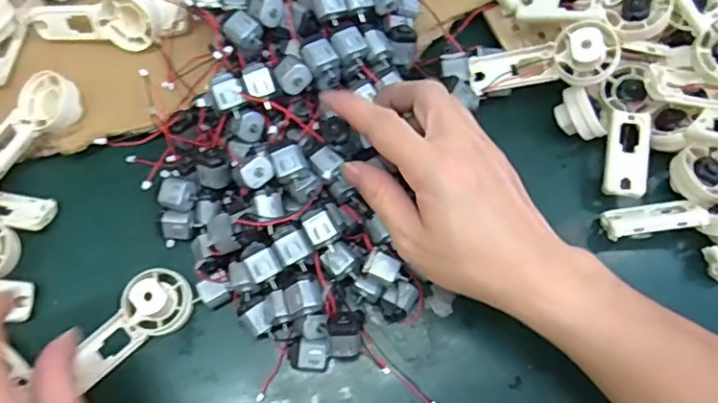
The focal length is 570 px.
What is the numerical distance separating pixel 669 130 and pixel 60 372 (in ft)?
1.257

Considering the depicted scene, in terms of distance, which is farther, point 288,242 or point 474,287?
point 288,242

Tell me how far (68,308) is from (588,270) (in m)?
0.320

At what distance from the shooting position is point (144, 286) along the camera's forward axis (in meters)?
0.343

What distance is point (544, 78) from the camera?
37.8 cm

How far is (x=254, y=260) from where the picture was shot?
326mm

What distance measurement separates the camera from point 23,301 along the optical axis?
0.358 meters

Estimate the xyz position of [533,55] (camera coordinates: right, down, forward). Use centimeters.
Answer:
(11.7, -9.8, 38.3)

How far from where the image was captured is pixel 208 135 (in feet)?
1.215

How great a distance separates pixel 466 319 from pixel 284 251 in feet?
0.408

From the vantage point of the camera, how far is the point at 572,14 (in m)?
0.373

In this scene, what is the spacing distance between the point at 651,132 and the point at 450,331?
18.5 cm

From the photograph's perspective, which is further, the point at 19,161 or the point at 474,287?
the point at 19,161

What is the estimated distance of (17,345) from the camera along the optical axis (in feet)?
1.154

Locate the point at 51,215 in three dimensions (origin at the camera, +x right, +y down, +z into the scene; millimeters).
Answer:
(-207, 9, 383)

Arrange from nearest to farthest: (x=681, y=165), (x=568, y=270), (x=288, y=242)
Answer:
(x=568, y=270) < (x=288, y=242) < (x=681, y=165)

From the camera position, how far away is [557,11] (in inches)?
14.89

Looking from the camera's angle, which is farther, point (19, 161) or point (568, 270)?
point (19, 161)

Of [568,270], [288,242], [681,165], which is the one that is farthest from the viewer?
[681,165]

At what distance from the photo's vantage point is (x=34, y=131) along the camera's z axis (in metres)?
0.382

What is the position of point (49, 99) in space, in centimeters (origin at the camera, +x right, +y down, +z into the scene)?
(-21.0, -6.9, 38.6)

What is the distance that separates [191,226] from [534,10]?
10.69 inches

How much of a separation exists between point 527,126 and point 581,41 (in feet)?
0.231
